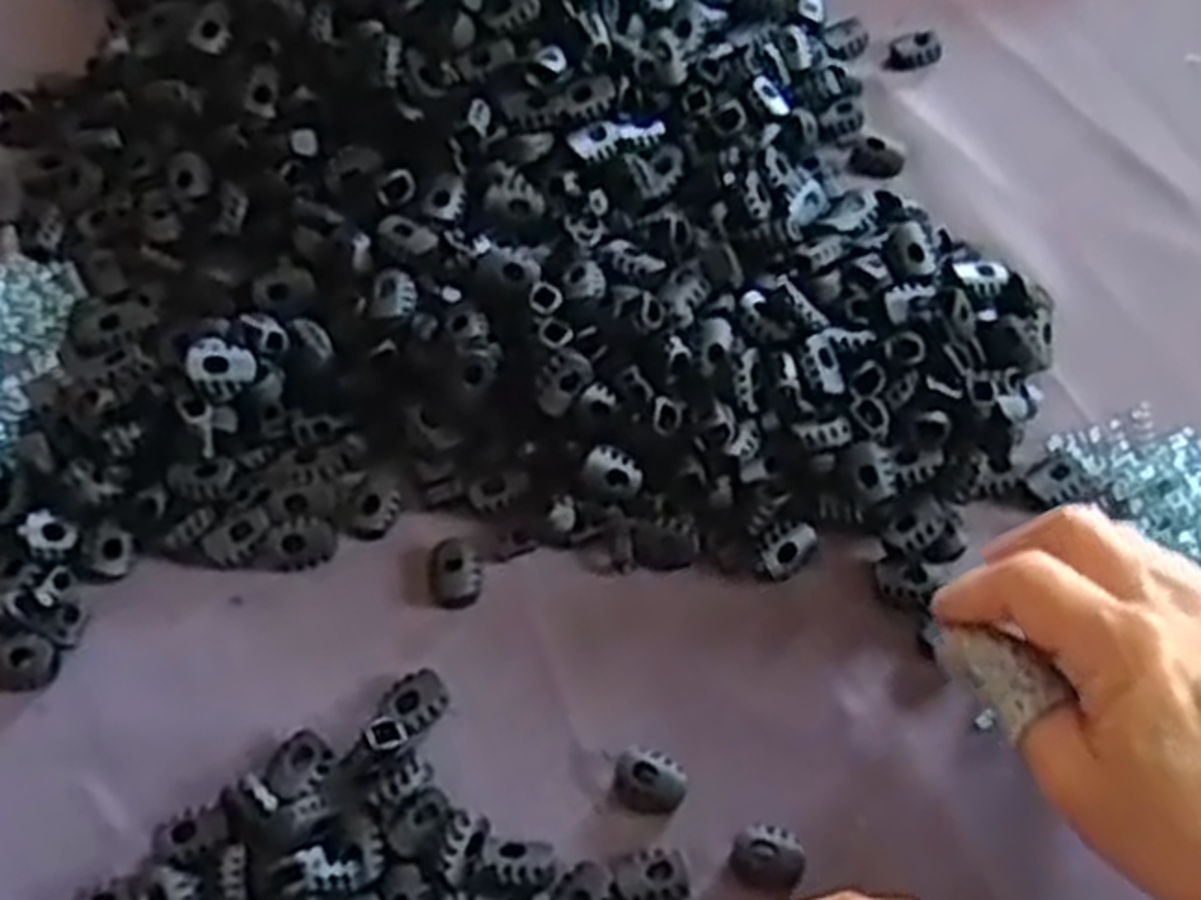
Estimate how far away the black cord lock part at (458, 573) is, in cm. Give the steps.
Endpoints: (454, 537), (454, 610)
Actual span ≈ 2.4 cm
Span in the image = 610 − 537 = 73 px
Focal length ≈ 1360 px
Distance from the camera = focal length × actual span / span in the image = 1360 × 2.4 / 73 = 44.7 cm
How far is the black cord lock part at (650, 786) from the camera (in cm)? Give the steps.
Endpoints: (612, 782), (688, 782)
Actual span ≈ 2.3 cm
Span in the image = 688 − 612 = 76 px
Distance from the camera = focal length × actual span / span in the image = 1360 × 2.3 / 76 = 41.2 cm
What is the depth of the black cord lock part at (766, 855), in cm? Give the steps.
Endpoints: (727, 860), (806, 860)
Actual span ≈ 2.3 cm
Span in the image = 806 − 727 = 79 px
Distance from the camera = focal length × actual span / span in the image = 1360 × 2.3 / 79 = 39.6 cm
